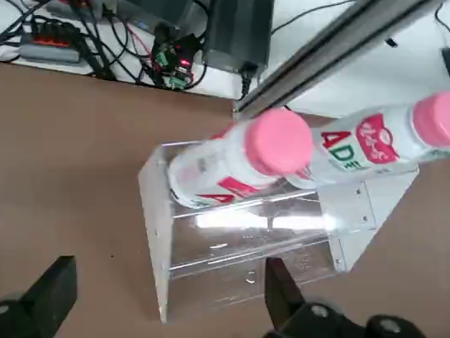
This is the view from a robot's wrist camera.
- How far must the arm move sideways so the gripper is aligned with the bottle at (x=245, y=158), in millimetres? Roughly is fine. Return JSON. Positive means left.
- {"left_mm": -47}
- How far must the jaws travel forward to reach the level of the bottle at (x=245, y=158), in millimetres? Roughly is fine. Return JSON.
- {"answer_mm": 82}
